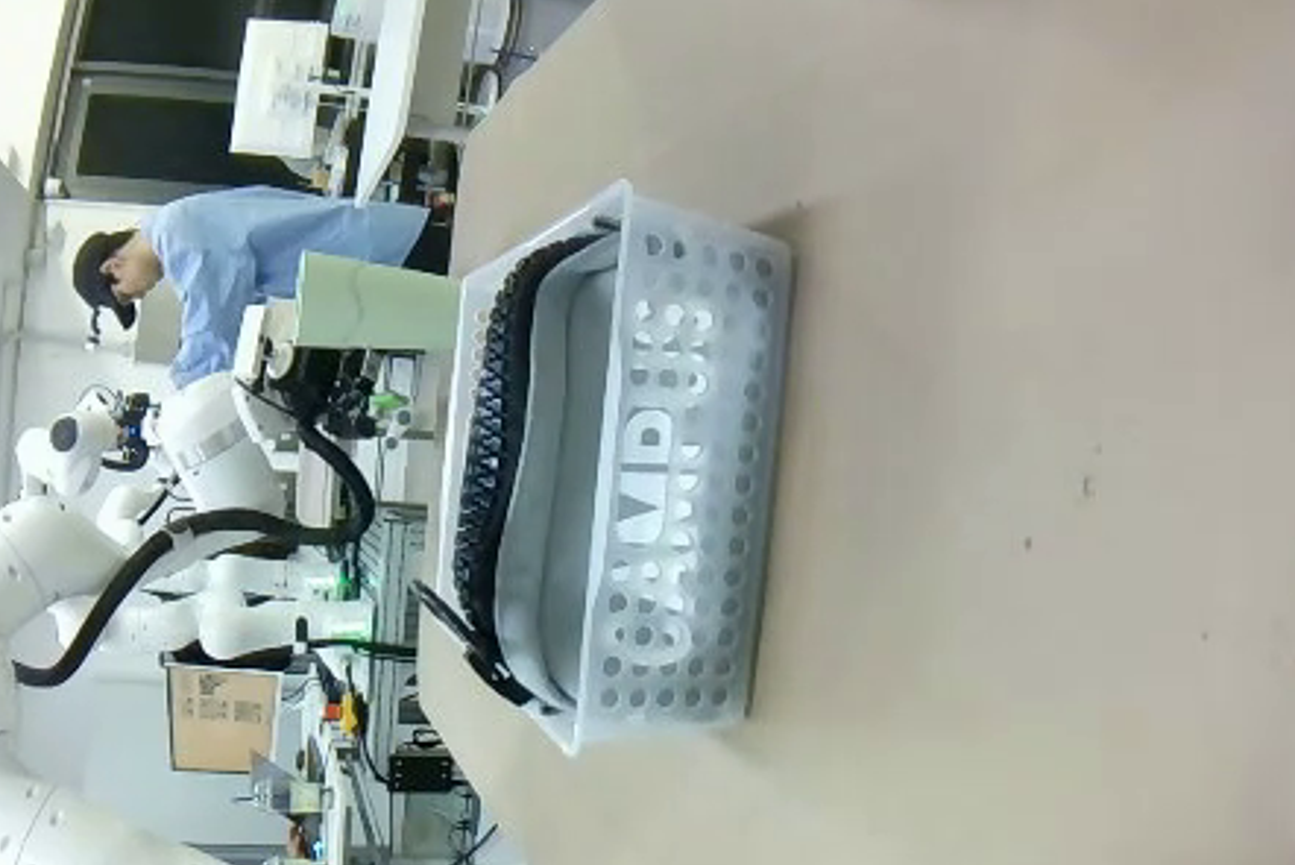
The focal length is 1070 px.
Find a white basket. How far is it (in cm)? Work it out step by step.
Location: (698, 297)
Endpoints: (582, 747), (635, 195)
Apparent span = √((635 - 582)² + (747 - 195)²) = 555 px
Actual span ≈ 20.0 cm
Distance = focal length · actual span / apparent span = 1070 · 20.0 / 555 = 38.6 cm
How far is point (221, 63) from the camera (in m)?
4.102
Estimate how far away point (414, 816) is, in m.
2.198
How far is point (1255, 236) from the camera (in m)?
0.192
